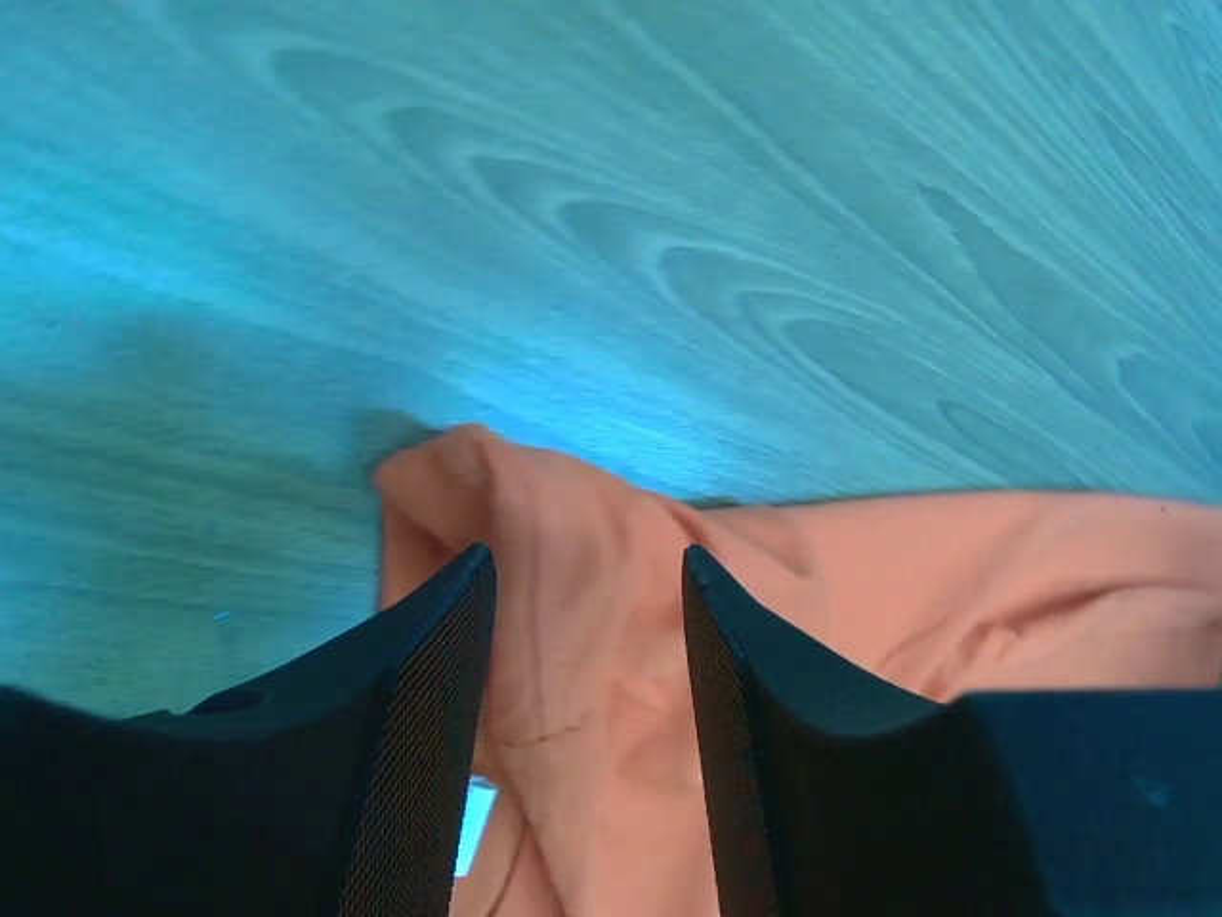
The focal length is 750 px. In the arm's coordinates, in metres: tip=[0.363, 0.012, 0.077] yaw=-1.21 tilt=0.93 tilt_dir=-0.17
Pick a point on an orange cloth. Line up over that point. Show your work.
Orange cloth: pixel (951, 593)
Where the gripper would land: (500, 530)
Error right in the image ≈ 0.214 m
Error up in the image ≈ -0.054 m
Image right, in the arm's axes = (cos(yaw), sin(yaw)) = (cos(-1.21), sin(-1.21)) = (0.353, -0.936)
Image up, in the arm's axes = (-sin(yaw), cos(yaw)) = (0.936, 0.353)
Move = error right × image right + error up × image up = 0.214 × (0.353, -0.936) + (-0.054) × (0.936, 0.353) = (0.025, -0.219) m
Goal = tip + move = (0.363, 0.012) + (0.025, -0.219) = (0.388, -0.207) m
Length of the move = √(0.025² + (-0.219)²) = 0.220 m
Lined up already (within 0.02 m)? 0.220 ≥ 0.02, so no
